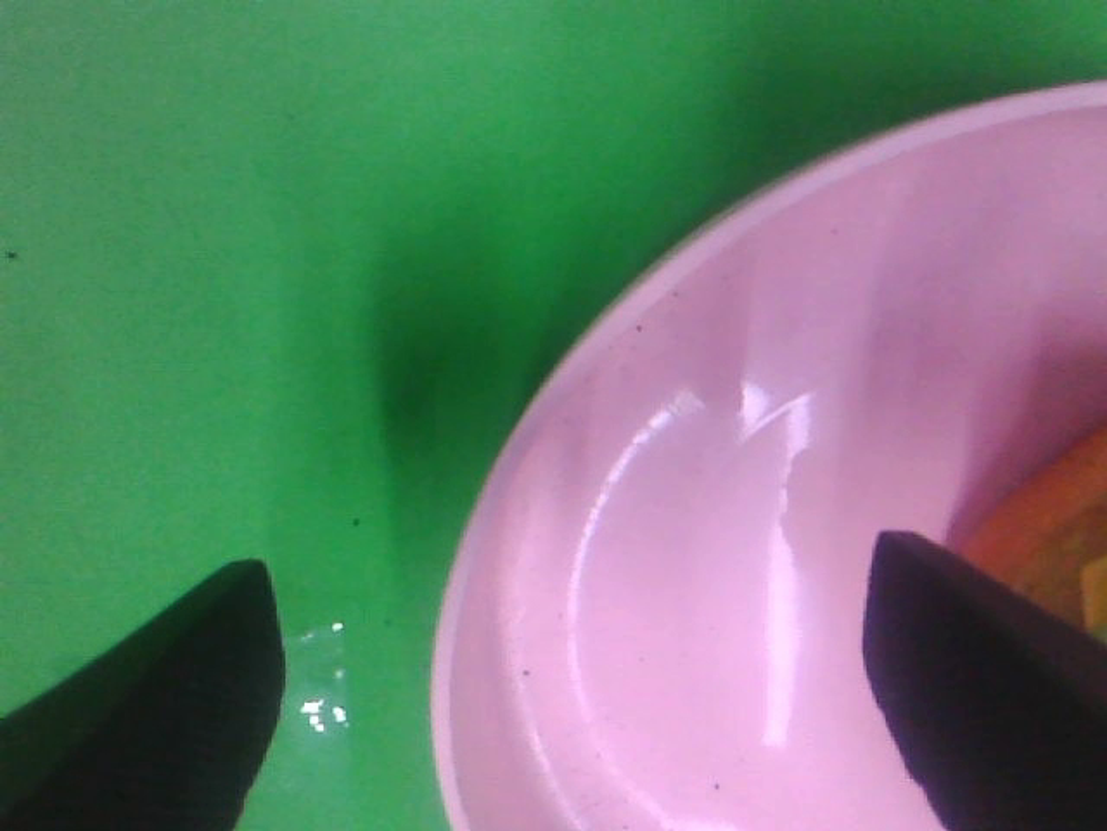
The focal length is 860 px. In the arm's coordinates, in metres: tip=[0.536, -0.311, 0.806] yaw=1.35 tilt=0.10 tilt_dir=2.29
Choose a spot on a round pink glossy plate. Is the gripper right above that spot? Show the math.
Round pink glossy plate: at (694, 573)
Going straight down, the gripper lands at: (540, 523)
Error right in the picture ≈ 0.027 m
Error up in the picture ≈ -0.010 m
Picture right, in the arm's axes = (cos(yaw), sin(yaw)) = (cos(1.35), sin(1.35)) = (0.219, 0.976)
Picture up, in the arm's axes = (-sin(yaw), cos(yaw)) = (-0.976, 0.219)
Move = error right × picture right + error up × picture up = 0.027 × (0.219, 0.976) + (-0.010) × (-0.976, 0.219) = (0.016, 0.024) m
New position = tip + move = (0.536, -0.311) + (0.016, 0.024) = (0.552, -0.287) m
Length of the move = √(0.016² + 0.024²) = 0.029 m
Lined up (within 0.02 m)? 0.029 ≥ 0.02, so no
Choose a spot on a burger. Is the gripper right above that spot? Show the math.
Burger: at (1052, 521)
Going straight down, the gripper lands at: (540, 523)
Error right in the picture ≈ 0.086 m
Error up in the picture ≈ 0.002 m
Picture right, in the arm's axes = (cos(yaw), sin(yaw)) = (cos(1.35), sin(1.35)) = (0.219, 0.976)
Picture up, in the arm's axes = (-sin(yaw), cos(yaw)) = (-0.976, 0.219)
Move = error right × picture right + error up × picture up = 0.086 × (0.219, 0.976) + 0.002 × (-0.976, 0.219) = (0.017, 0.084) m
New position = tip + move = (0.536, -0.311) + (0.017, 0.084) = (0.553, -0.227) m
Length of the move = √(0.017² + 0.084²) = 0.086 m
Lined up (within 0.02 m)? 0.086 ≥ 0.02, so no
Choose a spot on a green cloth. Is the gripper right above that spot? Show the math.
Green cloth: at (208, 262)
Going straight down, the gripper lands at: (540, 523)
Error right in the picture ≈ -0.052 m
Error up in the picture ≈ 0.044 m
Picture right, in the arm's axes = (cos(yaw), sin(yaw)) = (cos(1.35), sin(1.35)) = (0.219, 0.976)
Picture up, in the arm's axes = (-sin(yaw), cos(yaw)) = (-0.976, 0.219)
Move = error right × picture right + error up × picture up = -0.052 × (0.219, 0.976) + 0.044 × (-0.976, 0.219) = (-0.054, -0.041) m
New position = tip + move = (0.536, -0.311) + (-0.054, -0.041) = (0.482, -0.352) m
Length of the move = √((-0.054)² + (-0.041)²) = 0.068 m
Lined up (within 0.02 m)? 0.068 ≥ 0.02, so no
